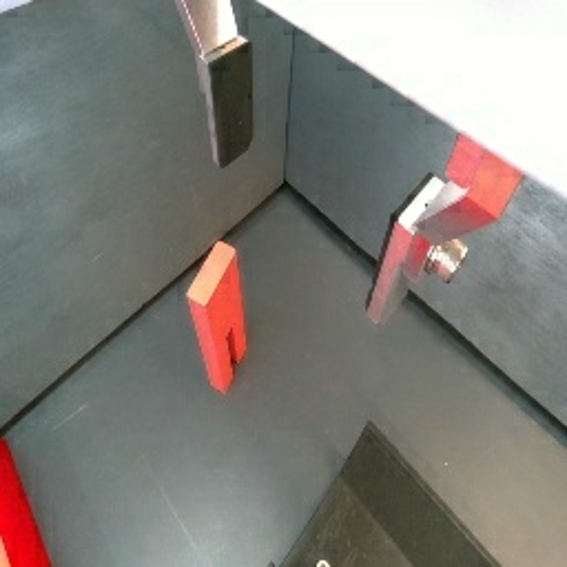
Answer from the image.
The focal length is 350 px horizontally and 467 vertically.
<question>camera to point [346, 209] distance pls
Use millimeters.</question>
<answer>373</answer>
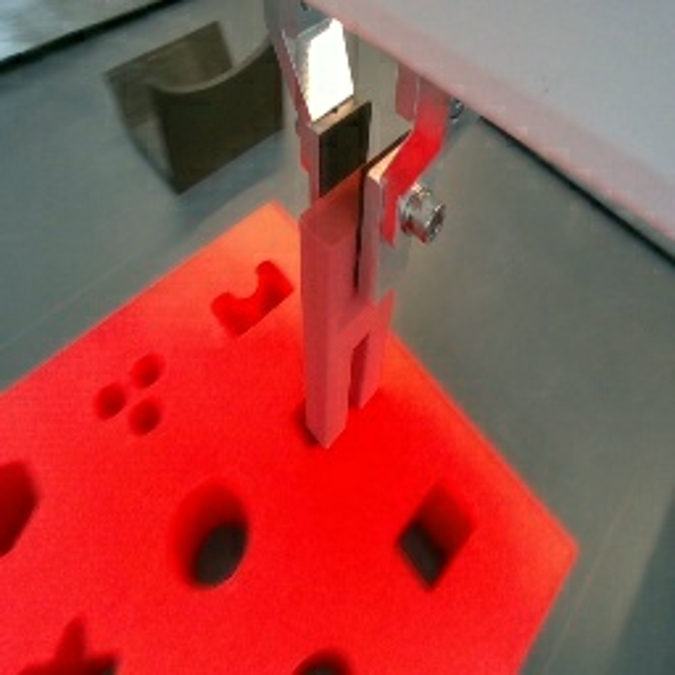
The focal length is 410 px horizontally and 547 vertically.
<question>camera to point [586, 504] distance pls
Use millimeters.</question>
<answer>250</answer>
